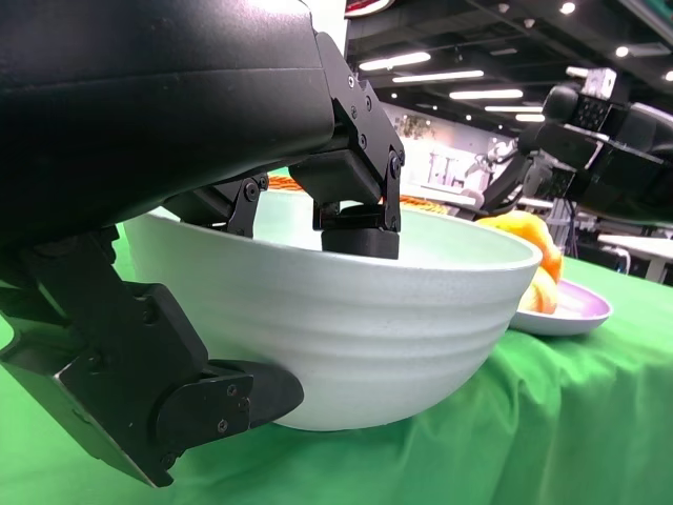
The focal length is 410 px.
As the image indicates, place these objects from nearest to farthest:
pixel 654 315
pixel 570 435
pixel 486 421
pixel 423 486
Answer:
pixel 423 486
pixel 486 421
pixel 570 435
pixel 654 315

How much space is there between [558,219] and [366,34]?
4598 mm

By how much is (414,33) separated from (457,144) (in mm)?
1738

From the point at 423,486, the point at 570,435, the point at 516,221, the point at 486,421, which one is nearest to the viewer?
the point at 423,486

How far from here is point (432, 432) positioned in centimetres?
21.7

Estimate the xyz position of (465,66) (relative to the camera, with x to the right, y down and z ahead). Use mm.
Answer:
(1833, -2821, 6167)

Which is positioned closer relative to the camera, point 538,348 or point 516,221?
point 538,348

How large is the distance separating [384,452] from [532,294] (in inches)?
9.60

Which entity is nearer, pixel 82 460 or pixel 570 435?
pixel 82 460

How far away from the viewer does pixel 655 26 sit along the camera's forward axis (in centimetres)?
453.6

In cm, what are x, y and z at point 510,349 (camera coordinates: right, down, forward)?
(12.9, 7.5, 31.8)

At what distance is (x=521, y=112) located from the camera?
6.166 m

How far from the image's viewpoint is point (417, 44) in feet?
20.233

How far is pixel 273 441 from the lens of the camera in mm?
186

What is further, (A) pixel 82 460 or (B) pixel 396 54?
(B) pixel 396 54

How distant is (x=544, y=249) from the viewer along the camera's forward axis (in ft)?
1.359

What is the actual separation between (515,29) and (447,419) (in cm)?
635.0

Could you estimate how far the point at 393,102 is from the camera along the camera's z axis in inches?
258.29

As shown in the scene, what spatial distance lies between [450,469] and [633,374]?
0.725 ft

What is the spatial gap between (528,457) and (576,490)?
0.073 meters

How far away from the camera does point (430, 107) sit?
6484 mm

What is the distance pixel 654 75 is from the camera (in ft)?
18.070

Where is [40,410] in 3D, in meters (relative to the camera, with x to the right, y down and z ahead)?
(-0.134, 0.069, 0.179)
